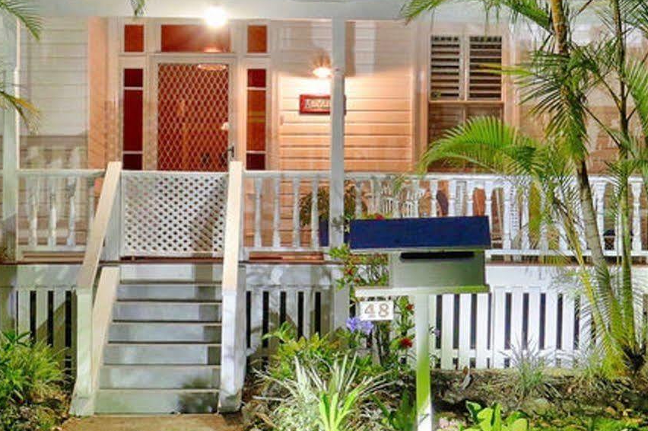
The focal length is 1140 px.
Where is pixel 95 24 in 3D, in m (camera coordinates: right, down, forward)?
(-2.58, -2.15, 12.78)

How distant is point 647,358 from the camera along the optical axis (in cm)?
886

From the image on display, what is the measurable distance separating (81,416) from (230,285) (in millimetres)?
1554

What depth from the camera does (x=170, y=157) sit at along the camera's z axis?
13.5 metres

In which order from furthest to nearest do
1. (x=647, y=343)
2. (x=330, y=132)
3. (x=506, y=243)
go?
1. (x=330, y=132)
2. (x=506, y=243)
3. (x=647, y=343)

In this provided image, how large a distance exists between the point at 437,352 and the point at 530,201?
1.71 meters

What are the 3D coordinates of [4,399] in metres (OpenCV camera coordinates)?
(-2.20, 1.26, 7.86)

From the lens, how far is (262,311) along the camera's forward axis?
10.4 metres

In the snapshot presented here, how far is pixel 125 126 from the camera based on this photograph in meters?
13.5

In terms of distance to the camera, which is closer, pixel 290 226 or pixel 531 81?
pixel 531 81

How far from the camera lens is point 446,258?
5233 mm

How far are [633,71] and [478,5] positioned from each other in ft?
9.05

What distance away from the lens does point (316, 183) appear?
10.7m

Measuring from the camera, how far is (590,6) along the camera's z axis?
33.9 feet

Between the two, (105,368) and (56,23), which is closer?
(105,368)

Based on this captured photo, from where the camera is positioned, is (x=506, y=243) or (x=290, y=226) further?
(x=290, y=226)

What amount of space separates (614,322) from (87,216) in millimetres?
5473

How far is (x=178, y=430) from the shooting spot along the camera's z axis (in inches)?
327

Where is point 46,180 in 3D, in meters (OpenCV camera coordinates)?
(-3.00, -0.38, 12.29)

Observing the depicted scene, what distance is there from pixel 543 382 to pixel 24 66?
683 centimetres

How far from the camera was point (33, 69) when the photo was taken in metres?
13.0

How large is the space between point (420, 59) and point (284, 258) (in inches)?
141

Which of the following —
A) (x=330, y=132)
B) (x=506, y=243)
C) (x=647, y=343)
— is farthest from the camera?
(x=330, y=132)
